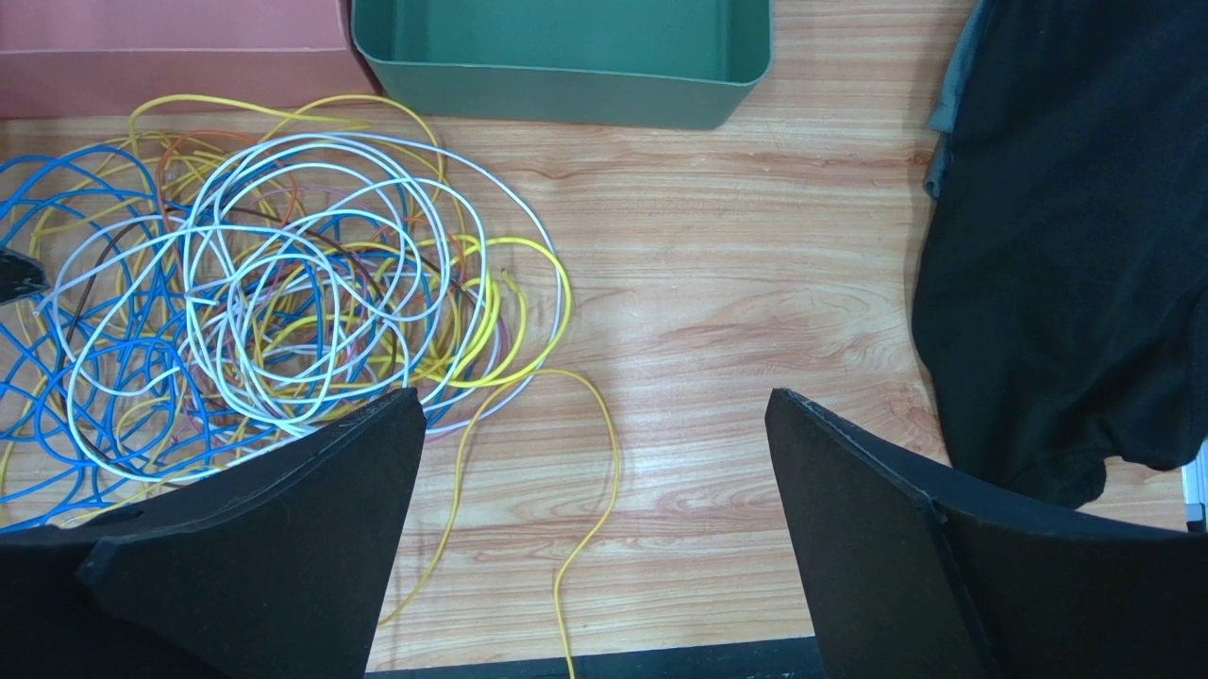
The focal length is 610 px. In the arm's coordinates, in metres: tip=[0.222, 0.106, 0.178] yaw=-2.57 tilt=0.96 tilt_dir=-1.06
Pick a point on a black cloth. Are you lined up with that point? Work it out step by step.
Black cloth: at (1063, 270)
Where the gripper would land if it went straight down: (567, 395)
Gap right in the picture ≈ 0.248 m
Gap up in the picture ≈ 0.063 m
Picture right, in the arm's axes = (cos(yaw), sin(yaw)) = (cos(-2.57), sin(-2.57)) = (-0.841, -0.541)
Picture up, in the arm's axes = (-sin(yaw), cos(yaw)) = (0.541, -0.841)
Move = gap right × picture right + gap up × picture up = 0.248 × (-0.841, -0.541) + 0.063 × (0.541, -0.841) = (-0.174, -0.187) m
New position = tip + move = (0.222, 0.106) + (-0.174, -0.187) = (0.048, -0.081) m
Length of the move = √((-0.174)² + (-0.187)²) = 0.255 m
Lined up (within 0.02 m)? 0.255 ≥ 0.02, so no
